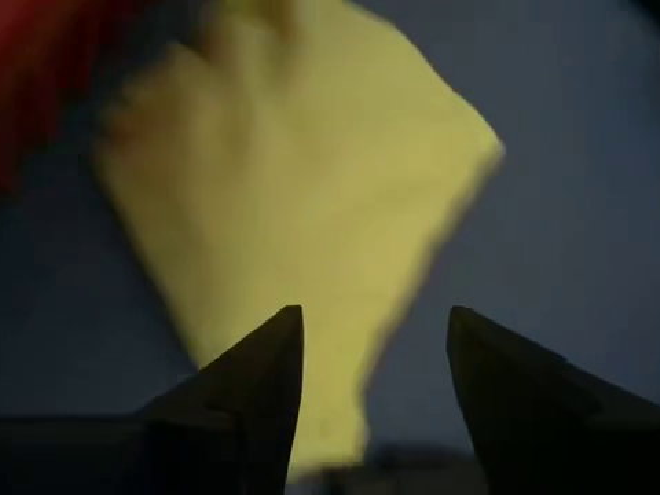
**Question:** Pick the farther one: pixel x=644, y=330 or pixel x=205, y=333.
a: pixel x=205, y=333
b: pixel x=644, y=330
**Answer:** b

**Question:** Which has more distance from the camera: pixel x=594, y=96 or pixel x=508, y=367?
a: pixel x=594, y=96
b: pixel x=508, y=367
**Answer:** a

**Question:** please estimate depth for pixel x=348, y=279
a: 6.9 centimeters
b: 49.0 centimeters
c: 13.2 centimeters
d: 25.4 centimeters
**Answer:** d

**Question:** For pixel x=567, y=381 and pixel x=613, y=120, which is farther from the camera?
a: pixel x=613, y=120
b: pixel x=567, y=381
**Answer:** a

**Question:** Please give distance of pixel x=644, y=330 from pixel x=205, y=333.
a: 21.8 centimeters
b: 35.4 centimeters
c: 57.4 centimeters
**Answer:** b

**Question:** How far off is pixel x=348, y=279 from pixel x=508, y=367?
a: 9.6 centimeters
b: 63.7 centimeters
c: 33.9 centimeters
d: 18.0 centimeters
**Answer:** d

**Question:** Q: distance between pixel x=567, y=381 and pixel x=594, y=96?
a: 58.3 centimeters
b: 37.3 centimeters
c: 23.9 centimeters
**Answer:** b

